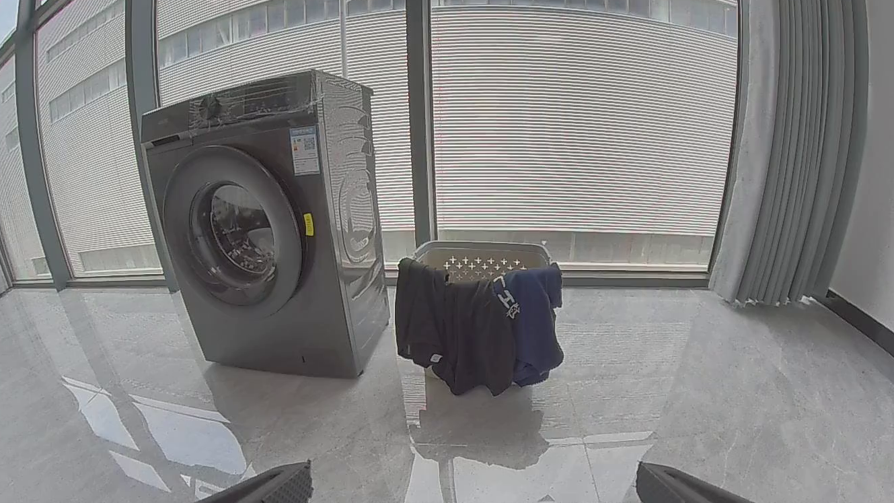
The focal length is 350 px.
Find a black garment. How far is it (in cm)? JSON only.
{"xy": [453, 329], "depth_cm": 87.0}
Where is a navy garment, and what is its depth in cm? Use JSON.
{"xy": [533, 297], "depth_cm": 81.1}
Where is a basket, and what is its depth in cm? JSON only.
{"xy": [471, 260], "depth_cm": 109.2}
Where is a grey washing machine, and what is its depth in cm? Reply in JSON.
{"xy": [259, 171], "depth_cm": 71.7}
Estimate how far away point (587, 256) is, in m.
1.646
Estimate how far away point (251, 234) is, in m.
0.921
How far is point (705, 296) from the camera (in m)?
1.486
